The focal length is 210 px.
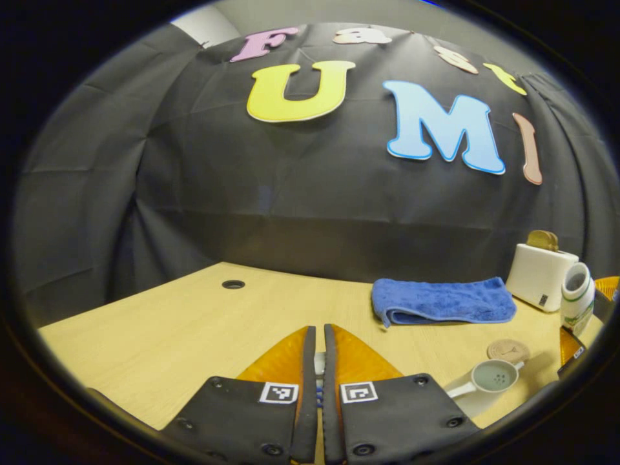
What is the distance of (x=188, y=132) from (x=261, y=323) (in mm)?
748

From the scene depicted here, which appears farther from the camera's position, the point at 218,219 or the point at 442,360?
the point at 218,219

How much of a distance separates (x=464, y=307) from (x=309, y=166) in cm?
57.3

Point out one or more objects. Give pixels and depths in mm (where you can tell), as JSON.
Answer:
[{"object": "teapot", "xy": [577, 297]}, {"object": "white box-shaped appliance", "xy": [538, 274]}, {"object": "folded blue towel", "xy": [442, 300], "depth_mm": 370}]

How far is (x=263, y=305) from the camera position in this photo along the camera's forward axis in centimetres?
42.0

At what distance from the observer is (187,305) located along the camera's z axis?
14.08 inches

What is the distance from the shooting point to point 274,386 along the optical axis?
6.2cm

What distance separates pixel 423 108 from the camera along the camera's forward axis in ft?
1.549

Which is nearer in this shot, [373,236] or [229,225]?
[373,236]

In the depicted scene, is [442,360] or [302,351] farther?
[442,360]

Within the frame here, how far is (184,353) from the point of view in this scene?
8.21 inches

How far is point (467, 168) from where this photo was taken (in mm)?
465

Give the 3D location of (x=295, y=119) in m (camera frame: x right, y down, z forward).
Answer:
(-0.049, -0.389, 0.550)

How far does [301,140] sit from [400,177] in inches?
12.29

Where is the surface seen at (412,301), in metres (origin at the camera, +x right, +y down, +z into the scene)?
(0.211, 0.163, 0.374)

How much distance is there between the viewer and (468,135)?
1.437 ft

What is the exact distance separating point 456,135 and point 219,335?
2.692 ft

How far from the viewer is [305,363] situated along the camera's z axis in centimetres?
8.7
